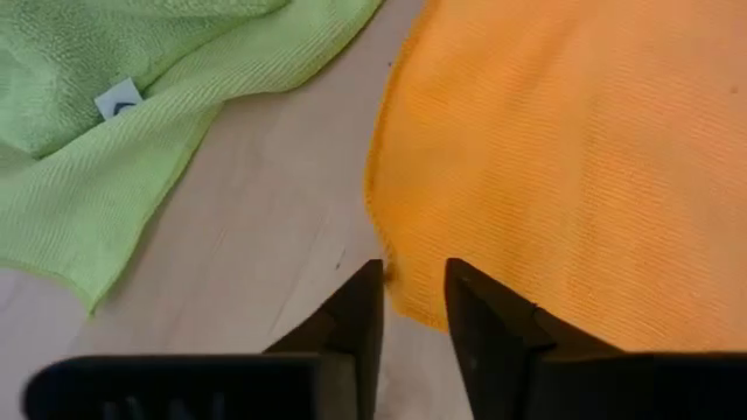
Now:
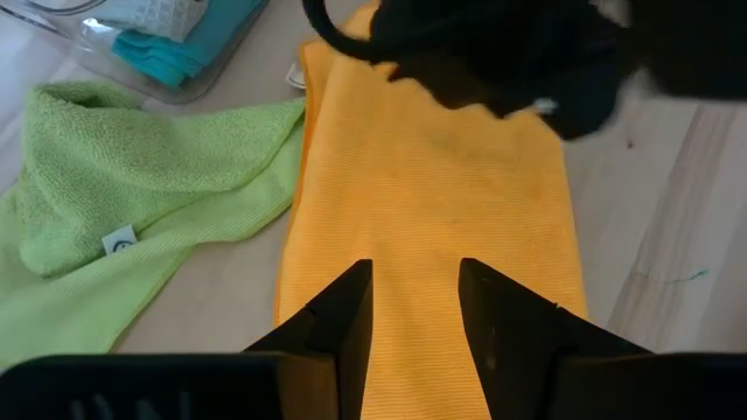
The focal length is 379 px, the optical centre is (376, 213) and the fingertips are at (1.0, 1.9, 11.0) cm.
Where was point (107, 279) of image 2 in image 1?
[112, 154]
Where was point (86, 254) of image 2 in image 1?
[79, 123]
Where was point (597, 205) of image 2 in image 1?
out of view
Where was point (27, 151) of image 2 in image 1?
out of view
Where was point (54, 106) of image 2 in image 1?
out of view
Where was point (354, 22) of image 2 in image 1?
out of view
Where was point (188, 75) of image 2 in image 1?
out of view
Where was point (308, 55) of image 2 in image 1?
out of view
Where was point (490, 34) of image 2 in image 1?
out of view
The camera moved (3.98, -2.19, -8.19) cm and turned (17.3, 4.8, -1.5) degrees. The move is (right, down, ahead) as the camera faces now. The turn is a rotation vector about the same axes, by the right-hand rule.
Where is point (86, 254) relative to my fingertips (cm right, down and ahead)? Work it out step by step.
Same point in image 1: (79, 123)
Lens distortion: small
With the camera's turn undone = (79, 123) rotated by (-17.3, -4.8, 1.5) degrees = (35, 228)
Disparity in x = 35 - 86 = -51 px
Pixels from centre = 35 - 376 = -341 px
Depth = (focal length · move right - pixels from centre · move ahead) / disparity = (379 · 3.98 - (-341) · (-8.19)) / (-51) = (1508.42 - 2792.79) / (-51) = -1284.37 / (-51) = 25.2 cm
Right of the camera ≈ -19.6 cm
Down from the camera ≈ 2.8 cm
Offset = (right, down, depth) - fingertips = (-19.6, 2.8, 25.2) - (1.0, 1.9, 11.0) = (-20.6, 0.9, 14.2) cm
Between the fingers? no
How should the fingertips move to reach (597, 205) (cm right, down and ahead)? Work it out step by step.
Same point in image 1: out of view, so can't triangulate
Depth by eye ≈ 25.3 cm
Right of the camera ≈ 14.9 cm
Down from the camera ≈ -0.5 cm
Offset = (right, down, depth) - fingertips = (14.9, -0.5, 25.3) - (1.0, 1.9, 11.0) = (13.9, -2.4, 14.3) cm
Between the fingers? no
